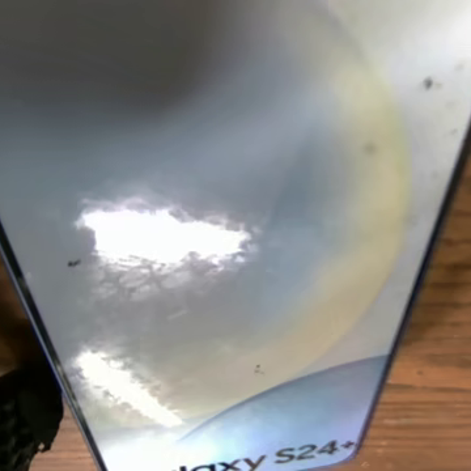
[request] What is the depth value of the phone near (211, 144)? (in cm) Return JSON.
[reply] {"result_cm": 7}
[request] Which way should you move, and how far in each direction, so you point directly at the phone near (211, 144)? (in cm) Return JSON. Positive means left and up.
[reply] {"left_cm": 0, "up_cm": 6}
